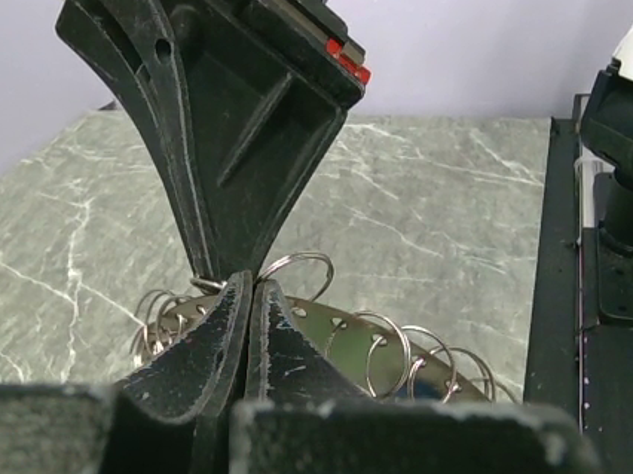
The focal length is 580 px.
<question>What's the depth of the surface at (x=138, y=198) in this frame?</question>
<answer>around 68.5 centimetres</answer>
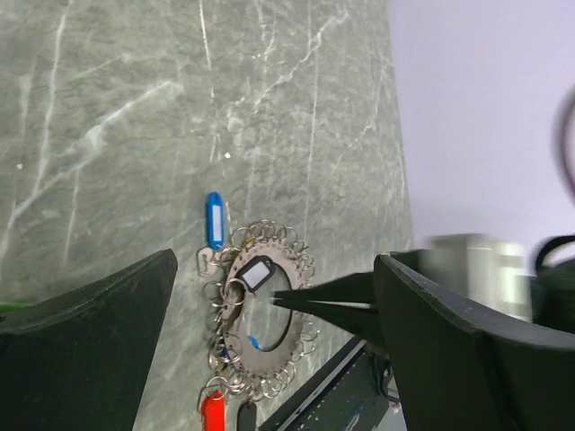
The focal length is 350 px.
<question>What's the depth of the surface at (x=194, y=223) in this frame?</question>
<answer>around 28.4 centimetres</answer>
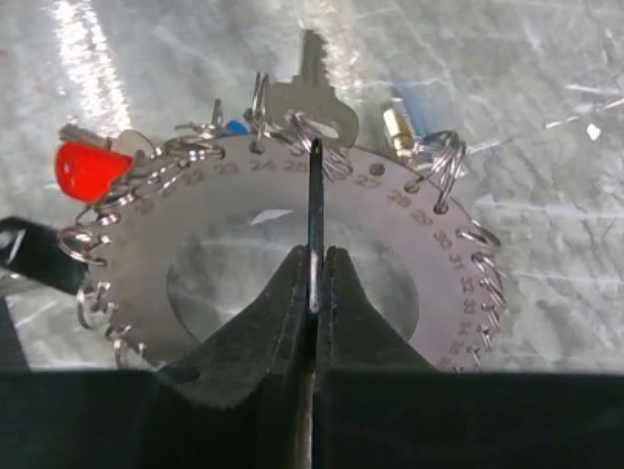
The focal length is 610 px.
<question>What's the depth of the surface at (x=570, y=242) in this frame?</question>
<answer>around 25.9 centimetres</answer>
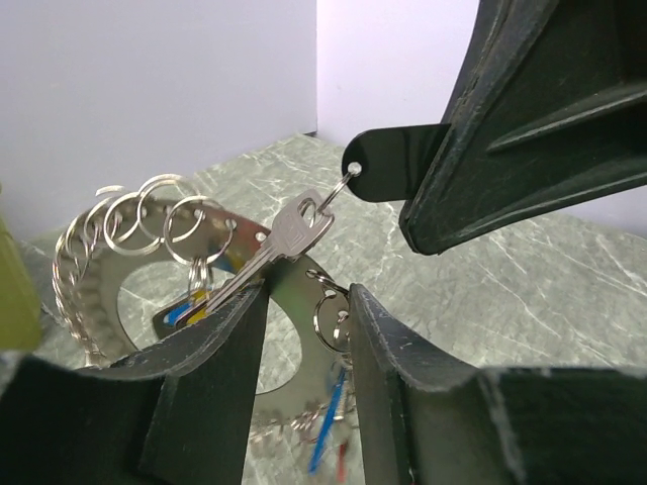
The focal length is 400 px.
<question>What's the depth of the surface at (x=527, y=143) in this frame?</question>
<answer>around 11.4 centimetres</answer>
